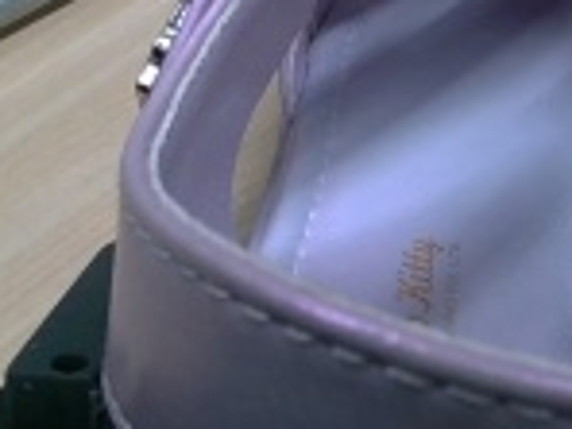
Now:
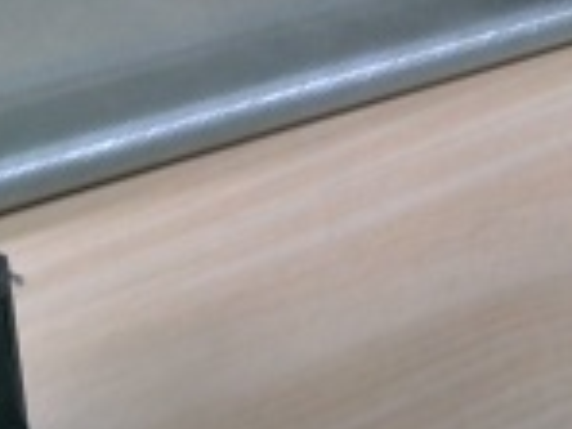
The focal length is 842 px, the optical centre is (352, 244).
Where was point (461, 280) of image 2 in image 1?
[95, 180]
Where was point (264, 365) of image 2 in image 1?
out of view
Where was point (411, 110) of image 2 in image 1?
[10, 51]
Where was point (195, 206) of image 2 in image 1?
out of view
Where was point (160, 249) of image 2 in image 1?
out of view
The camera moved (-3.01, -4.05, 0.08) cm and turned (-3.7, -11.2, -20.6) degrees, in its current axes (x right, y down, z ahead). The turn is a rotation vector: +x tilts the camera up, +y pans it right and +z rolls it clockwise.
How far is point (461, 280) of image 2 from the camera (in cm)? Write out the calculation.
Match in image 1: (95, 180)
Lens distortion: small
Without the rotation = (95, 180) rotated by (3.7, 11.2, 20.6) degrees = (309, 74)
Shift in y = 74 - 280 = -206 px
Pixels from centre = 74 - 244 = -170 px
Depth = (focal length * move down - pixels from centre * move ahead) / shift = (842 * (-4.05) - (-170) * 0.08) / (-206) = (-3410.1 - (-13.6)) / (-206) = -3396.5 / (-206) = 16.5 cm
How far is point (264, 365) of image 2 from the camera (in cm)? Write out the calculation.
Match in image 1: out of view, so can't triangulate
Depth: about 15.3 cm
